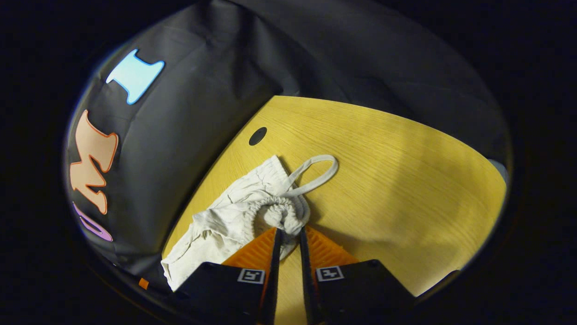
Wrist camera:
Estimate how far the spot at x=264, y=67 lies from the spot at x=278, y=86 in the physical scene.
about 3.9 inches
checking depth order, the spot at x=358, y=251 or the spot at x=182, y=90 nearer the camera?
the spot at x=358, y=251
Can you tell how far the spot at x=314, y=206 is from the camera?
about 6.1 inches
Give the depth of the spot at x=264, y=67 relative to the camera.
about 15.5 inches
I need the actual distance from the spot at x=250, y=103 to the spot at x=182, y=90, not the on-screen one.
about 8.5 inches
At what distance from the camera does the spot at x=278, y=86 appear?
about 18.3 inches
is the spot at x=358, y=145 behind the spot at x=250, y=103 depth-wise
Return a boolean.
false
